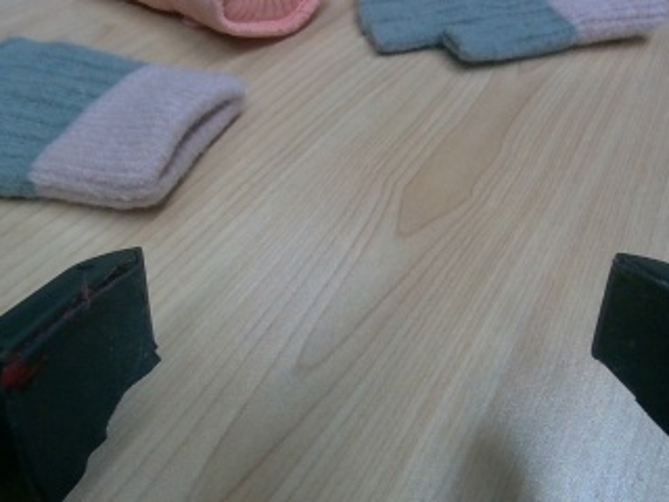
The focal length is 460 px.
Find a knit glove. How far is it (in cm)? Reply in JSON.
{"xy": [488, 30], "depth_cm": 23.2}
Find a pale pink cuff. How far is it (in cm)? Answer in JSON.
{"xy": [116, 162], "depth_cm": 16.2}
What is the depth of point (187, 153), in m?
0.17
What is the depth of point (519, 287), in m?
0.14
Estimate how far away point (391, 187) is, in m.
0.17
